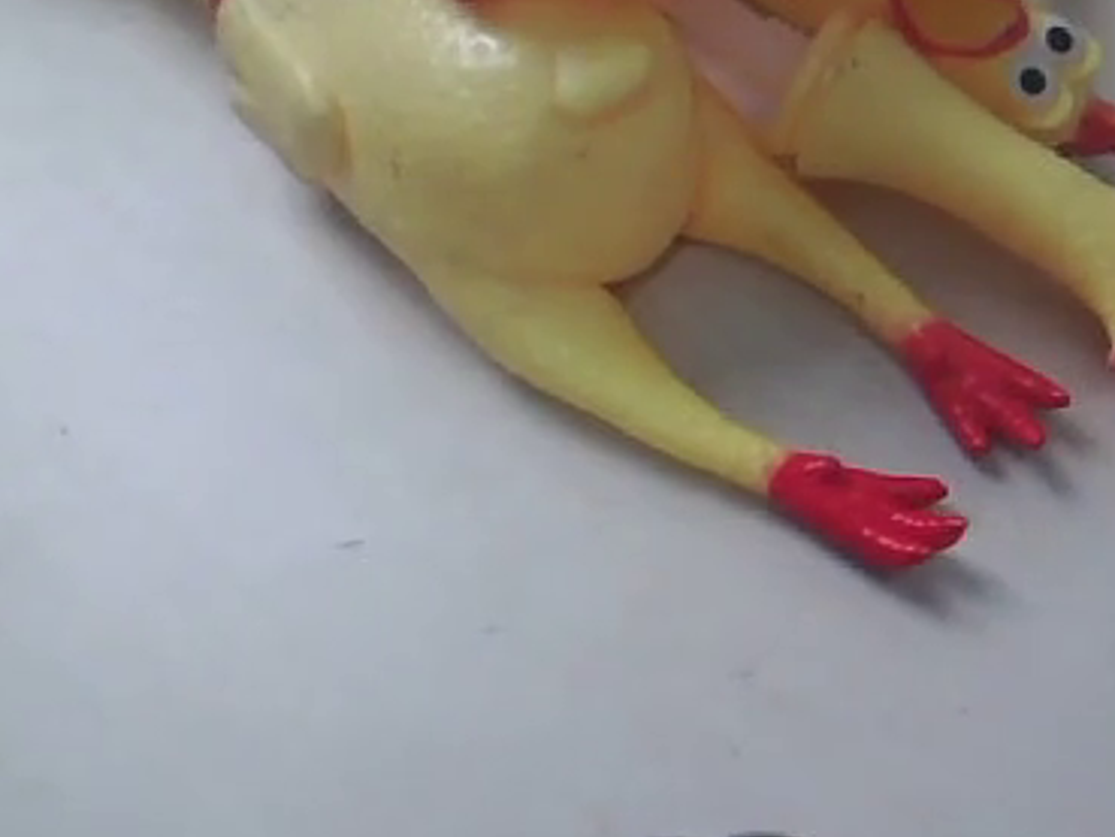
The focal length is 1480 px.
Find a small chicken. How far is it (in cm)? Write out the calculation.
Position in the image: (527, 143)
Endpoints: (424, 284), (668, 24)
Size in pixels = sqrt((668 - 424)**2 + (284 - 24)**2) = 357 px
Real size ~ 8.2 cm
Depth = focal length * real size / size in pixels = 1480 * 8.2 / 357 = 34.0 cm
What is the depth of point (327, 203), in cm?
39.6
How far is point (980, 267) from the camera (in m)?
0.389
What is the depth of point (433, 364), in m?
0.377
